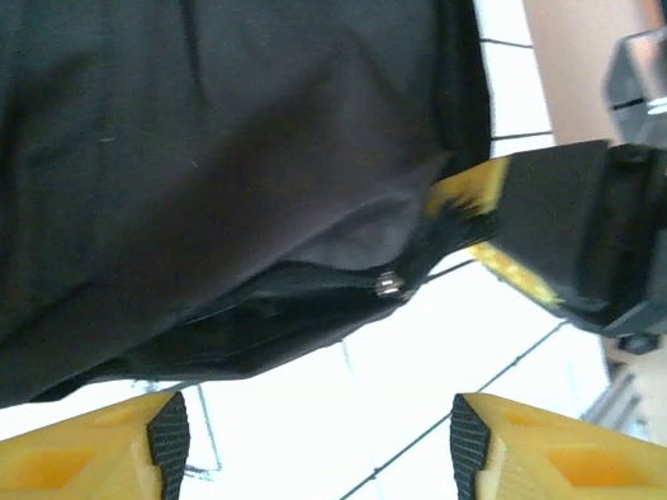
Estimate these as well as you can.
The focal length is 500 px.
### Work out whether pixel 629,449 or pixel 198,293 is the more distant one.
Pixel 198,293 is more distant.

### please estimate depth for pixel 649,98
0.205 m.

### How far from the camera would you say pixel 608,433 is?
Maybe 0.076 m.

### I'd like the distance from the camera to pixel 273,487.
About 0.266 m from the camera.

### Work out how far pixel 463,434 is from the camera's viewpoint.
Close to 0.093 m.

### camera to pixel 56,454 distance pls
0.071 m or so.

